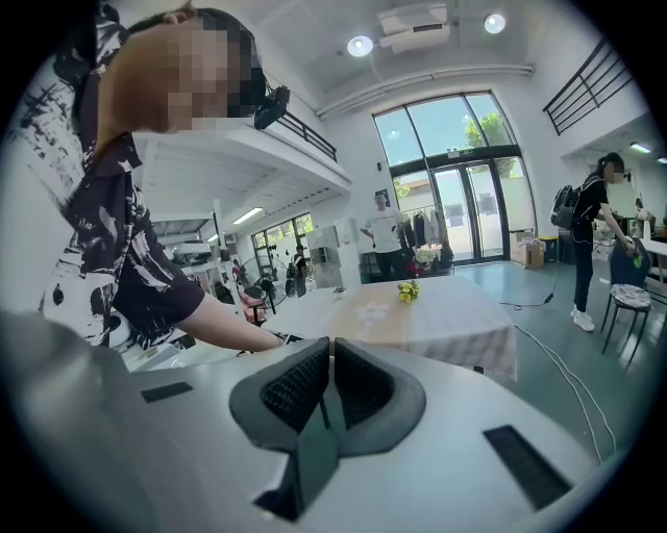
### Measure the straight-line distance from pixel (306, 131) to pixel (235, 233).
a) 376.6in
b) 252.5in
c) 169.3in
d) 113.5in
c

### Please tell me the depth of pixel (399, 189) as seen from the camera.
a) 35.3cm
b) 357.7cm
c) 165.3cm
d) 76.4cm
b

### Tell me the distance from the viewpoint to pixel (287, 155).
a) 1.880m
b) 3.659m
a

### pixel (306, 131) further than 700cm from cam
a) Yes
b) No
b

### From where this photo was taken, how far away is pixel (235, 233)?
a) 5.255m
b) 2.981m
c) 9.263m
a

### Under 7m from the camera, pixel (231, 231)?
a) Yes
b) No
a

